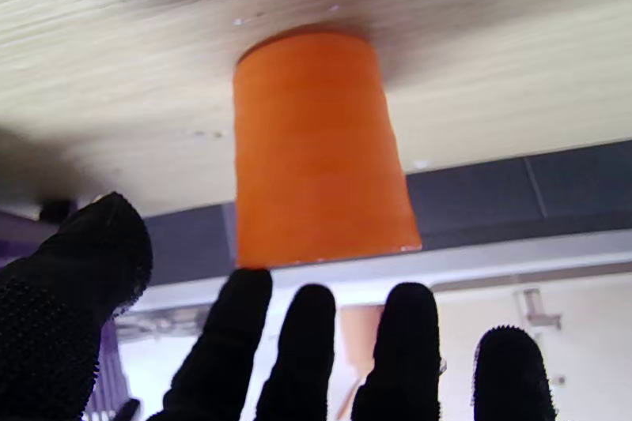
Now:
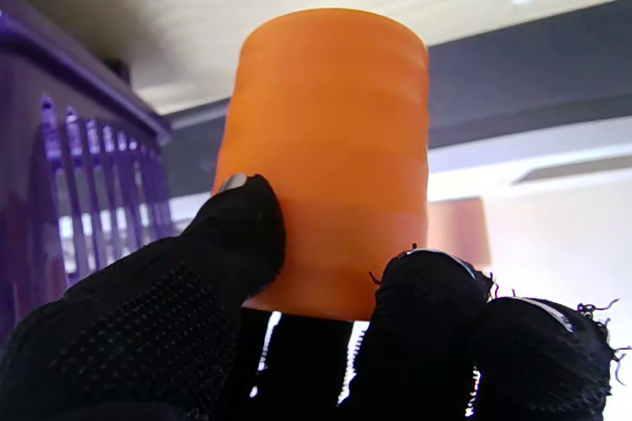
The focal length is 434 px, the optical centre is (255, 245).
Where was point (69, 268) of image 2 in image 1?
out of view
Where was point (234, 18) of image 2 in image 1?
[181, 177]
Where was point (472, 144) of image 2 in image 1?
[386, 258]
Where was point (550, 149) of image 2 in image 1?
[447, 267]
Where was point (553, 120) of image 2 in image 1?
[449, 242]
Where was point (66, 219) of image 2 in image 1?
hidden
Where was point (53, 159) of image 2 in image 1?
hidden
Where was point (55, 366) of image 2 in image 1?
on the gripper
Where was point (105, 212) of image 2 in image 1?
hidden
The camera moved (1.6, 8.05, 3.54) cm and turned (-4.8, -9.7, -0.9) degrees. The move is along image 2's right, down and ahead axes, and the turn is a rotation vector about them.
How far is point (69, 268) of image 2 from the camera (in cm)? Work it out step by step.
In image 1: out of view, so can't triangulate
Estimated depth ~ 22.0 cm
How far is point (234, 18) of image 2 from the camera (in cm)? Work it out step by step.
In image 1: (181, 177)
Lens distortion: small
Without the rotation = (181, 177) rotated by (4.8, 9.7, 0.9) degrees = (256, 140)
Shift in y = 140 - 18 = 122 px
Pixels from centre = 140 - 245 = -105 px
Depth = (focal length * move down - pixels from centre * move ahead) / shift = (434 * 8.05 - (-105) * 3.54) / 122 = (3493.7 - (-371.7)) / 122 = 3865.4 / 122 = 31.7 cm
